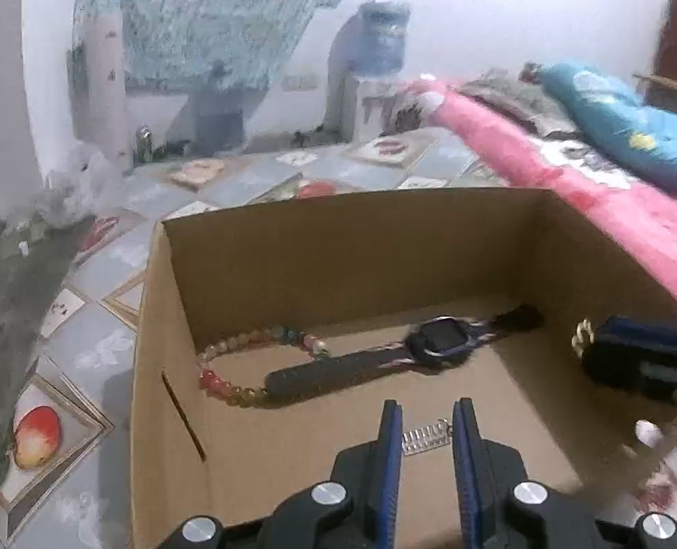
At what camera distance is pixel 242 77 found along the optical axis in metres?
1.913

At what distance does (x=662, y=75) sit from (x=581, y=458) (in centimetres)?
316.2

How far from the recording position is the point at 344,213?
0.286 meters

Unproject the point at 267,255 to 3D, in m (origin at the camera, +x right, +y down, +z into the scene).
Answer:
(-0.050, -0.014, 0.288)

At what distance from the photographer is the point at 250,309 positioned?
0.307 meters

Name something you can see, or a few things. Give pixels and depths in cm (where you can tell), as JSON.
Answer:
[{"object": "dark watch", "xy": [445, 341], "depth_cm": 30.3}, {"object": "coloured bead bracelet", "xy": [244, 343]}, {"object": "open cardboard box", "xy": [353, 211], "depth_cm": 28.6}, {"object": "patterned mat", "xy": [73, 510]}]

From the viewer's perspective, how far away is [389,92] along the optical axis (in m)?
1.921

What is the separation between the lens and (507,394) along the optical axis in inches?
10.94

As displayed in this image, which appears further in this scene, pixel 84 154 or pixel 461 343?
pixel 84 154

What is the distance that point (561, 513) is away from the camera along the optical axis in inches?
2.39

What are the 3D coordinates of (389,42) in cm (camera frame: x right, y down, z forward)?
(19.4, -111.5, 177.8)

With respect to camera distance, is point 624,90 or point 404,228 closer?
point 404,228

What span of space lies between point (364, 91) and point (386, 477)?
6.729 ft

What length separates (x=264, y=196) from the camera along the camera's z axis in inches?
20.75

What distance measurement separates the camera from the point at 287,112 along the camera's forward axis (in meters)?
2.092

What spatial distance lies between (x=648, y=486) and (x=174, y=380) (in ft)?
1.036

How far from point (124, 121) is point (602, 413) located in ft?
7.042

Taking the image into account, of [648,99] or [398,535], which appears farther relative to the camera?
[648,99]
